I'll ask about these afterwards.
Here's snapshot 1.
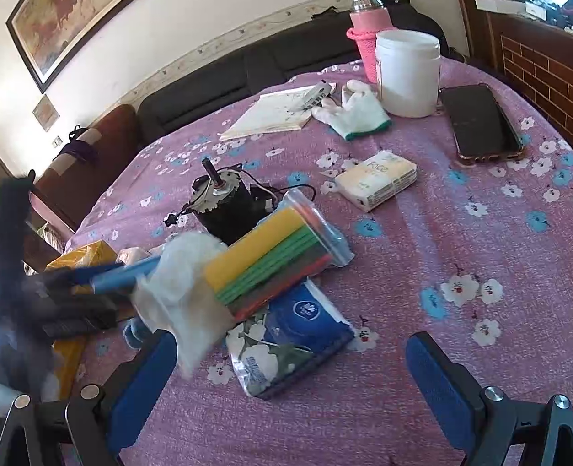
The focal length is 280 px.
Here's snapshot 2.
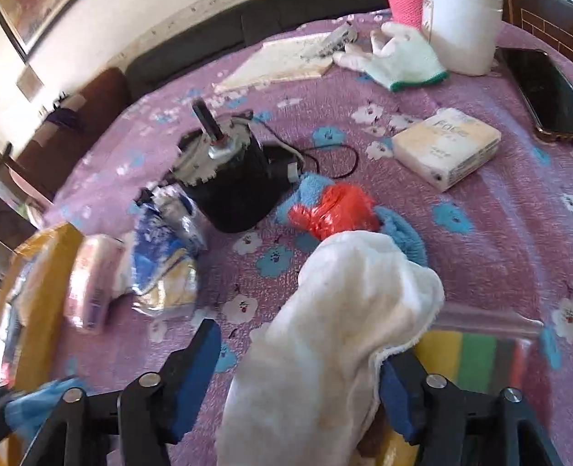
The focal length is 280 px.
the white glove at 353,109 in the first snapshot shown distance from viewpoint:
33.4 centimetres.
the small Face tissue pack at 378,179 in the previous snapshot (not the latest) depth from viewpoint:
24.0 centimetres.
